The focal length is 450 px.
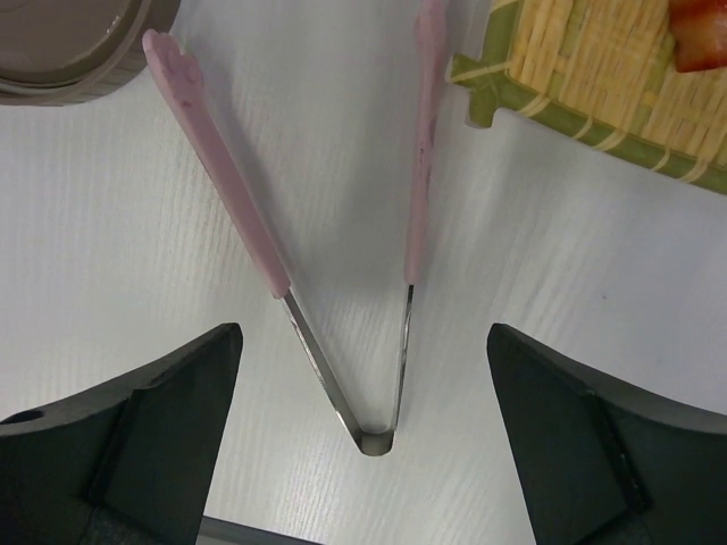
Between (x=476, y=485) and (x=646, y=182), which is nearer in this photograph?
(x=646, y=182)

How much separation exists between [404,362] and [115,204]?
13.5cm

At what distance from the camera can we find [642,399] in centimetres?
8.5

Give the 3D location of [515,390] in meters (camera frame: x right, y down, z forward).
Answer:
(0.042, 0.032, 0.126)

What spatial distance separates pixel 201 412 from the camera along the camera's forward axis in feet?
0.38

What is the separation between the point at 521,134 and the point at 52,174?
18.0 centimetres

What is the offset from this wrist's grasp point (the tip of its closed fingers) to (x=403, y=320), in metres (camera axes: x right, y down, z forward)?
(0.017, -0.001, 0.038)

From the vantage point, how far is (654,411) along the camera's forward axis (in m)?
0.08

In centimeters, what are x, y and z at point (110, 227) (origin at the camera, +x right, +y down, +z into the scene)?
(-10.4, -2.0, 17.9)

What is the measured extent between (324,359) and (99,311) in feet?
0.33

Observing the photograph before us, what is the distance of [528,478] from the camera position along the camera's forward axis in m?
0.12

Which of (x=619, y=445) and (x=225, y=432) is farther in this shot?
(x=225, y=432)

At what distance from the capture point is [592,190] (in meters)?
0.17

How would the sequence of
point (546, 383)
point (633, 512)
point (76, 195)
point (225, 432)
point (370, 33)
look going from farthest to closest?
1. point (225, 432)
2. point (76, 195)
3. point (370, 33)
4. point (546, 383)
5. point (633, 512)

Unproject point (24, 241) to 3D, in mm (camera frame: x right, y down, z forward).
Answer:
(-142, -15, 182)

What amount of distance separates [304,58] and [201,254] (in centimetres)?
8.6

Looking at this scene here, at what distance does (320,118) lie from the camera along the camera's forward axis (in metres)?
0.16

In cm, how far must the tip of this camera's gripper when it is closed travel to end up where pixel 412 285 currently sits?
4.1

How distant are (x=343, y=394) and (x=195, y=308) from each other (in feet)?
0.24

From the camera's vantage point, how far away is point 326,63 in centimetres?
15.5

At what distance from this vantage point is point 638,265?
0.17 metres

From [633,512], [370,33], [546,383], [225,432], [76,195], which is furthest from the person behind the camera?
[225,432]

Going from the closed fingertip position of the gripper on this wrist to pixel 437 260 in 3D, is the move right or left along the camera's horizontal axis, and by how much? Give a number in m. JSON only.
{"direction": "right", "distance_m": 0.030}

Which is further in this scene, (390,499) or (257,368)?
(390,499)

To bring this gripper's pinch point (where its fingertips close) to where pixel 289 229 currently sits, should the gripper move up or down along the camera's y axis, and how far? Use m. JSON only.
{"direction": "up", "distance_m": 0.038}

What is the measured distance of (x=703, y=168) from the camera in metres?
0.15

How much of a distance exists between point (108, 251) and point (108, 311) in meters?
0.03
